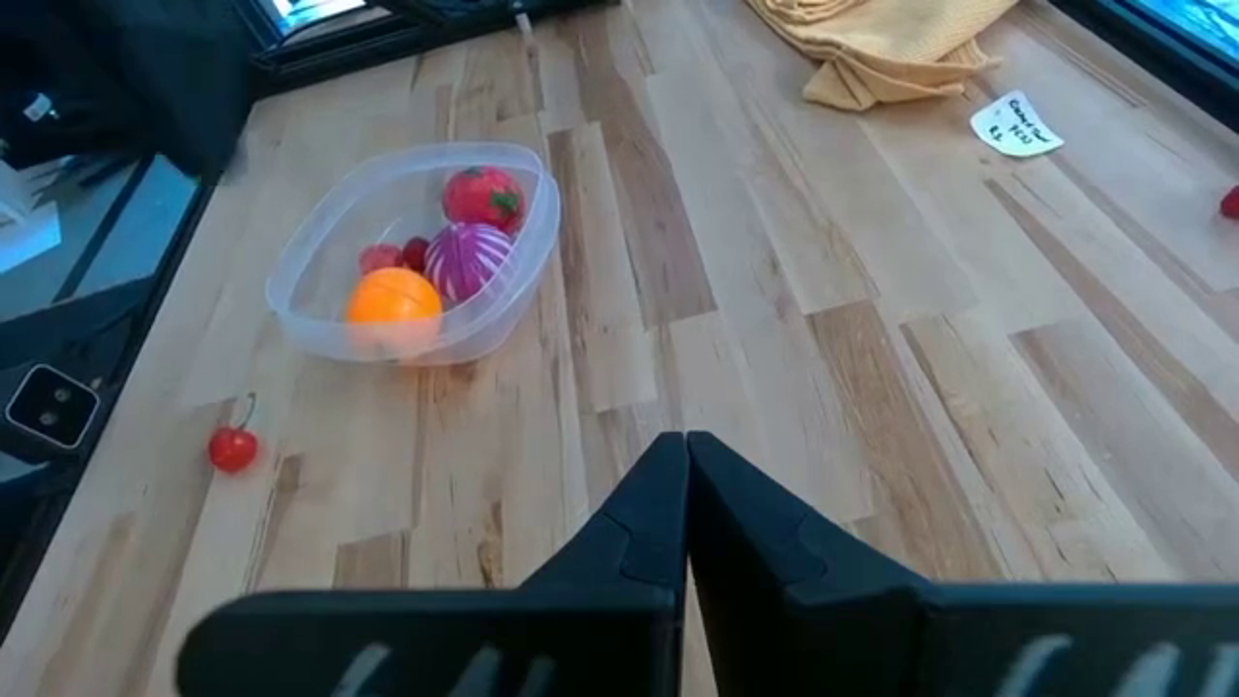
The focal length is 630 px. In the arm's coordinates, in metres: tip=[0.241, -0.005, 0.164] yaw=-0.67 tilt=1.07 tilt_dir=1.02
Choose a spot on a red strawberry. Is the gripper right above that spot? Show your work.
Red strawberry: pixel (484, 198)
Where the gripper would land: (757, 692)
Gap right in the picture: about -0.130 m
Gap up in the picture: about 0.269 m
Picture right, in the arm's axes = (cos(yaw), sin(yaw)) = (cos(-0.67), sin(-0.67)) = (0.784, -0.621)
Picture up, in the arm's axes = (-sin(yaw), cos(yaw)) = (0.621, 0.784)
Move = gap right * picture right + gap up * picture up = -0.130 * (0.784, -0.621) + 0.269 * (0.621, 0.784) = (0.065, 0.292) m
Goal = tip + move = (0.241, -0.005) + (0.065, 0.292) = (0.306, 0.287) m
Distance to move = sqrt(0.065^2 + 0.292^2) = 0.299 m
Lined up (within 0.02 m)? 0.299 >= 0.02, so no
